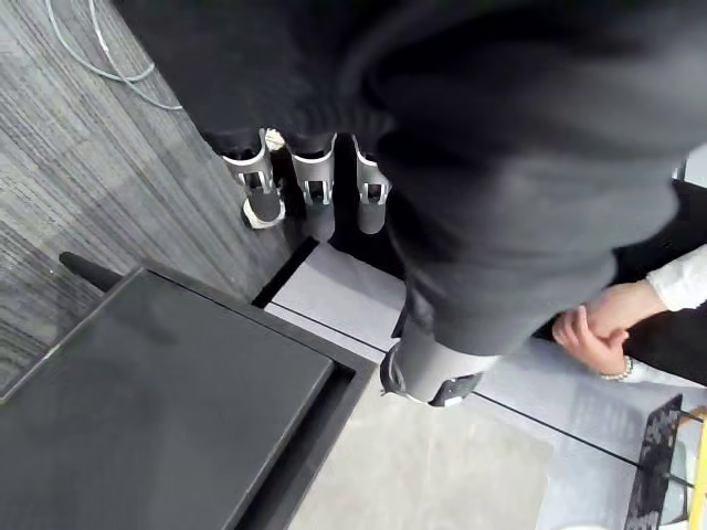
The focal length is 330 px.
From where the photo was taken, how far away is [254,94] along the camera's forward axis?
76 millimetres

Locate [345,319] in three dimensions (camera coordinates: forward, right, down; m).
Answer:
(0.873, -0.046, 0.116)

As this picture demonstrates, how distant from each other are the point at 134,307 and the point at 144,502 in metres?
0.216

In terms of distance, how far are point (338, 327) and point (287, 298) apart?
18.2 centimetres

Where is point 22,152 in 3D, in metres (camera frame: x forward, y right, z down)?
(0.528, -0.542, -0.195)

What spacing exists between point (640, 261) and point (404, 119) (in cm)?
64.2

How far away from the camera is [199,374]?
330mm

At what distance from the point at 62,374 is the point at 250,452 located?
0.254 m

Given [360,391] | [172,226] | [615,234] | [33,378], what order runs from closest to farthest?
1. [615,234]
2. [360,391]
3. [33,378]
4. [172,226]

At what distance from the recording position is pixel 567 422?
2.170ft

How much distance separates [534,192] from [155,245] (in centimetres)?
87.1

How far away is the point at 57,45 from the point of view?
1.688ft

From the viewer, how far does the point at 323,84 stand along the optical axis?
0.067m

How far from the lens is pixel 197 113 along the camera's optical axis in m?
0.090

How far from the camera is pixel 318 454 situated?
0.881ft

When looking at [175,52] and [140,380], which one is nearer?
[175,52]

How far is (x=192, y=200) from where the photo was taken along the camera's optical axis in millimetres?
801

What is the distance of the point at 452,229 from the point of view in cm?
6.8

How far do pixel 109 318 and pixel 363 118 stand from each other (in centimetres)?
45.3

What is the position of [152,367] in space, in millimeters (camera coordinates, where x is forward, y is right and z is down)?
(347, -217, 95)

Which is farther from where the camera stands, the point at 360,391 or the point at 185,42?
the point at 360,391

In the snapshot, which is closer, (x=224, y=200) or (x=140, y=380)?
(x=140, y=380)

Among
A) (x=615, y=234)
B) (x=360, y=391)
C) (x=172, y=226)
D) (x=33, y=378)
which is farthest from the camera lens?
(x=172, y=226)
